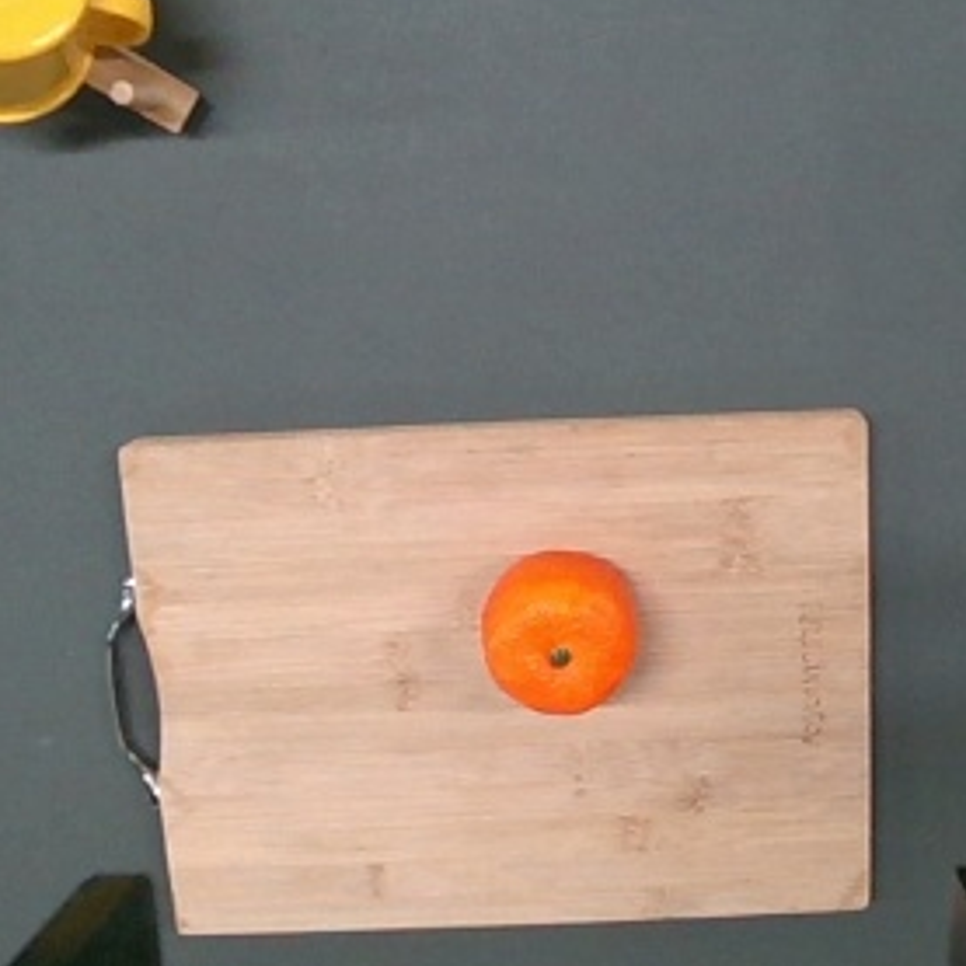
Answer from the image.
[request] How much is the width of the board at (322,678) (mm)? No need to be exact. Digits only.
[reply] 324
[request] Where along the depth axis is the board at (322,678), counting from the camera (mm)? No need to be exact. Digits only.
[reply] 615
